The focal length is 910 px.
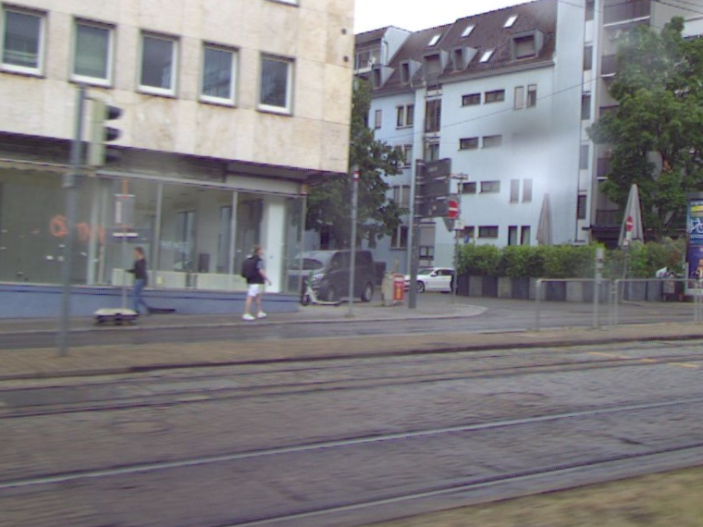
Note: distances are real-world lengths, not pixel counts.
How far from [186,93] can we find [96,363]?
12766 millimetres

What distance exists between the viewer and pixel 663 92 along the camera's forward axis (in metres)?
38.2

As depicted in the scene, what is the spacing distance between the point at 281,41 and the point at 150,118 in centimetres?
410

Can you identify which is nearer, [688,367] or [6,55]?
[688,367]

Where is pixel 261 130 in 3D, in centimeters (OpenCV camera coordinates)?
(-228, -324, 2305)

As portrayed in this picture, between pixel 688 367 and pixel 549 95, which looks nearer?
pixel 688 367

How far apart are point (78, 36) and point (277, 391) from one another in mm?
14699

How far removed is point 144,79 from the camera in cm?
2160

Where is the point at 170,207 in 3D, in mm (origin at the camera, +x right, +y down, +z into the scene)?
(-6669, -1991, 33651)

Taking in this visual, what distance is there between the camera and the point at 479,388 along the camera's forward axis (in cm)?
907

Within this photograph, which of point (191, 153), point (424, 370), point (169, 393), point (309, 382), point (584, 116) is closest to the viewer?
point (169, 393)

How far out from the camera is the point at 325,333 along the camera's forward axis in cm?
1399

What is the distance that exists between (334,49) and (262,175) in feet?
12.3

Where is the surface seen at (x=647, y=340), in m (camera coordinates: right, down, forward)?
(4.55, 1.13, 14.00)

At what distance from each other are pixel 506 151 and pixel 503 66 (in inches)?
198

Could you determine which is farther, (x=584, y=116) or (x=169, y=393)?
(x=584, y=116)

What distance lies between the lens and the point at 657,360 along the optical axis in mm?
11595

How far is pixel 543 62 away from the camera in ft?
172

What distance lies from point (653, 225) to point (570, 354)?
105 feet

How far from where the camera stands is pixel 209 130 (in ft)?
73.3

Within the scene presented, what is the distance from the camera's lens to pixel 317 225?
6983 cm

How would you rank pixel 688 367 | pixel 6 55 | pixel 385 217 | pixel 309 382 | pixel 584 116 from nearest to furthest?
pixel 309 382 < pixel 688 367 < pixel 6 55 < pixel 584 116 < pixel 385 217

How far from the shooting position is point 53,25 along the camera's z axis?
20.4 meters
